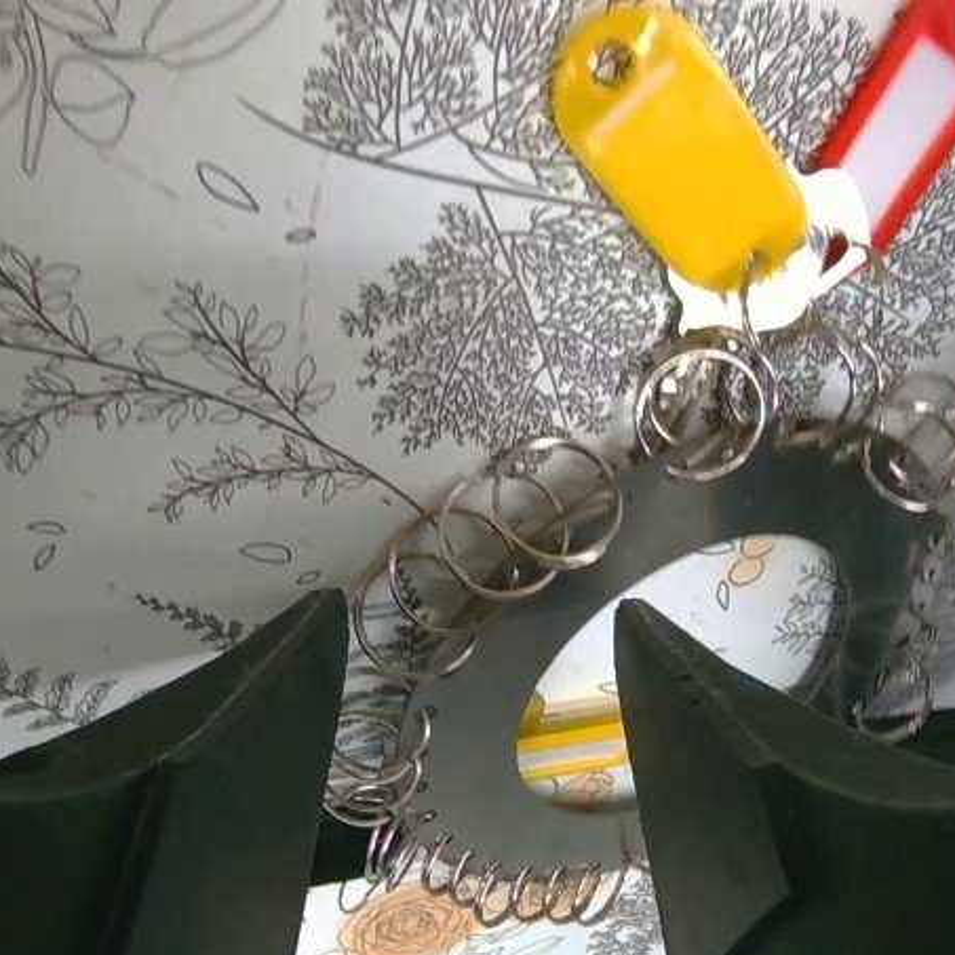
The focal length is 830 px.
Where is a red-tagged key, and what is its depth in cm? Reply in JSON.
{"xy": [945, 57], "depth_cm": 12.9}
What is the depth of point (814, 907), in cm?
6.0
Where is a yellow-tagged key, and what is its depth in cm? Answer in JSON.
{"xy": [654, 117], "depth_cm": 11.7}
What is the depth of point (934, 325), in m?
0.163
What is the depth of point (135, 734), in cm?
8.3
